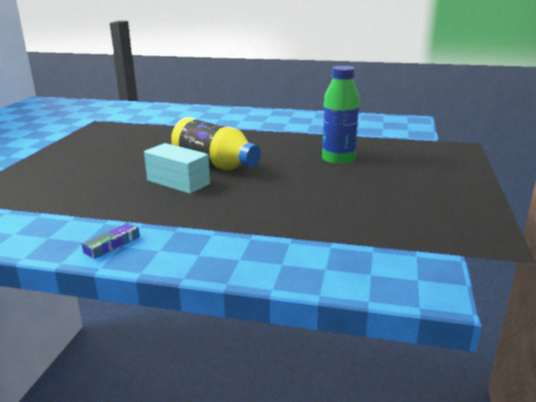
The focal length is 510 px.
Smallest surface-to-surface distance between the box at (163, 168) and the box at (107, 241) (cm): 11.1
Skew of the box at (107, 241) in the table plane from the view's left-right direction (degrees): 52
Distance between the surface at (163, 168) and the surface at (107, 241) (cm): 16.7
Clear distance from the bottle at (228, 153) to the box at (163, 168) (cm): 2.7
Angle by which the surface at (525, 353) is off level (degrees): 90
